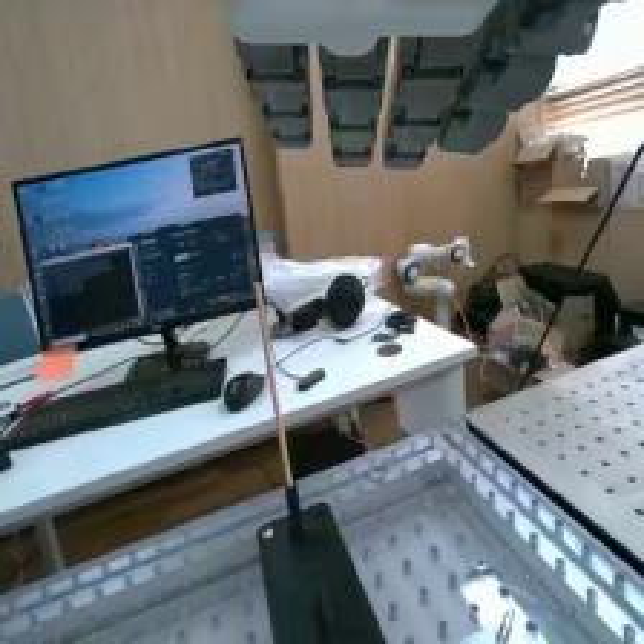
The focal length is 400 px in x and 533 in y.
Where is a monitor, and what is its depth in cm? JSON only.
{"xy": [142, 245], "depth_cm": 97.4}
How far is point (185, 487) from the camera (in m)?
2.010
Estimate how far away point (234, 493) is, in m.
1.903
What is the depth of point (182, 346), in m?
1.081
